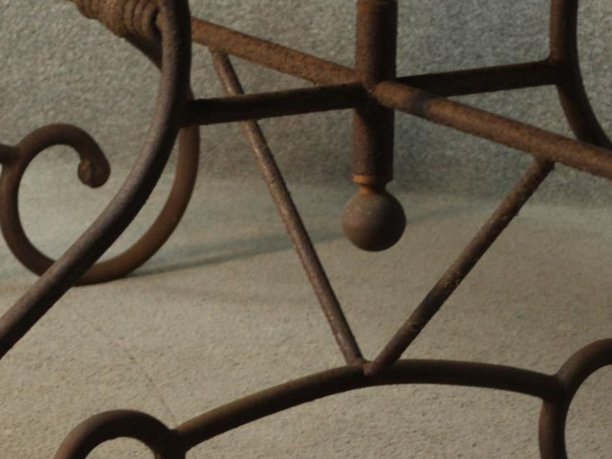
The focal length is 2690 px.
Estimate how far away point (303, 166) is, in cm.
361.8
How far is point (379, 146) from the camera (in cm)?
239.2
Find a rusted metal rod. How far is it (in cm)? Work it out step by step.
Location: (361, 96)
Edge pixels: (185, 114), (555, 71)
Size in the image = sqrt((555 - 185)**2 + (114 - 71)**2) = 372 px
Real size ~ 32.2 cm
Depth = focal length * real size / size in the image = 2690 * 32.2 / 372 = 232.8 cm
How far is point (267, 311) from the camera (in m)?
2.99
